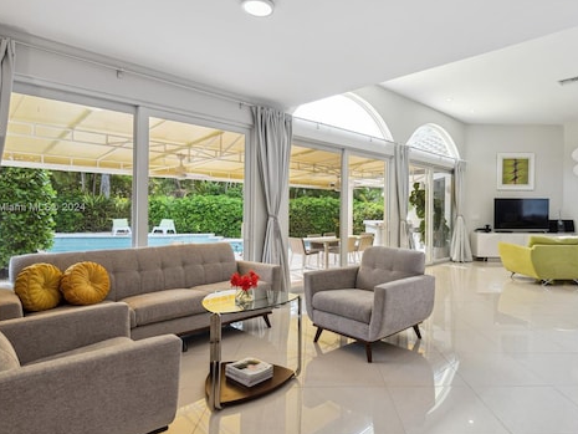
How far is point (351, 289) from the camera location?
381cm

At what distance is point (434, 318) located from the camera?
13.8 ft

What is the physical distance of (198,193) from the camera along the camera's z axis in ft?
15.3

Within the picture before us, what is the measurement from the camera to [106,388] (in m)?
1.75

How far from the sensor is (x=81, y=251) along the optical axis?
11.7 feet

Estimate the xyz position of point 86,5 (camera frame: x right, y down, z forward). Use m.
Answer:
(-1.48, -1.56, 2.86)

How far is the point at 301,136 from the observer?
217 inches

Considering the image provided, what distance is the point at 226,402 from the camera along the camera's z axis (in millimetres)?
2434

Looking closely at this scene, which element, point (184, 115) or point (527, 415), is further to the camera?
point (184, 115)

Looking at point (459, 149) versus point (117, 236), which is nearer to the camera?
point (117, 236)

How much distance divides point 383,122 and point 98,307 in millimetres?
5625

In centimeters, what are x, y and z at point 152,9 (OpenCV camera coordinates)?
(-101, -156, 286)

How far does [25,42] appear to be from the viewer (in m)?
3.37

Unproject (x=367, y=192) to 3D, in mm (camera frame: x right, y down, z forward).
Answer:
(1453, -459, 6677)

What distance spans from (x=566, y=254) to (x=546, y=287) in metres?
0.68

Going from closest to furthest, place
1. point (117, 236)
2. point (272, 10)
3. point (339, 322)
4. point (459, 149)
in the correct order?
point (272, 10), point (339, 322), point (117, 236), point (459, 149)

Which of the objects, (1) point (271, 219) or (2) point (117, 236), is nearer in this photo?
(2) point (117, 236)

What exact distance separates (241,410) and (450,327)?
253 cm

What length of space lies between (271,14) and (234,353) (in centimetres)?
282

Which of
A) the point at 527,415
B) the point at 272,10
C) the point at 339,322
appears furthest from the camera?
the point at 339,322

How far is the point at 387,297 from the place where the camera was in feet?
9.80

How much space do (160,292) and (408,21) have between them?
127 inches

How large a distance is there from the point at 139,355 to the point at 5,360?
527 millimetres
